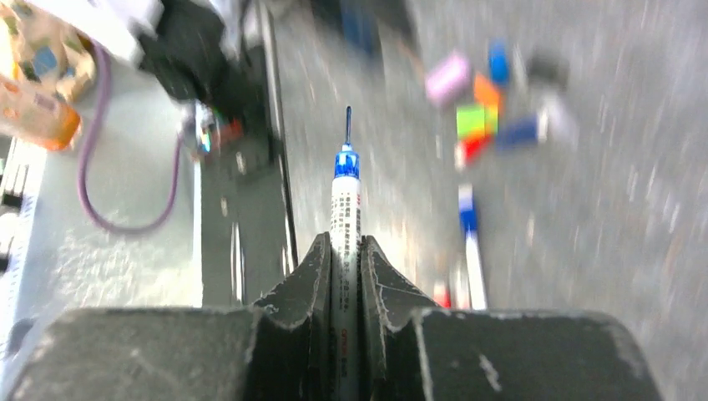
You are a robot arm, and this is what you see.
The pink marker near <448, 79> and the blue-tipped white pen near <467, 213> sit about 132 millimeters from each other.
The true width of the pink marker is 49 millimeters.
Looking at the blue-tipped white pen near <467, 213> and the pink marker, what sits nearer the lens is the blue-tipped white pen.
